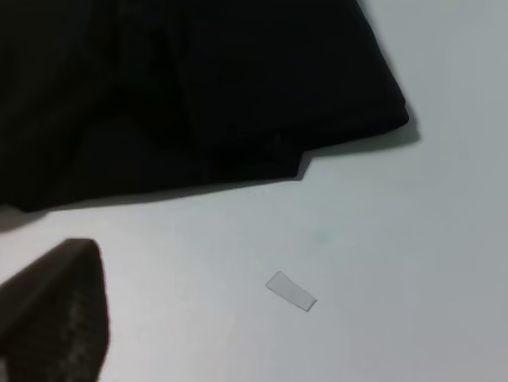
For alignment with the cloth @ (x=198, y=65), would you move the gripper left or right?
left
From the camera, how far is the cloth @ (x=198, y=65)? Measure in meters. Number only.
0.465
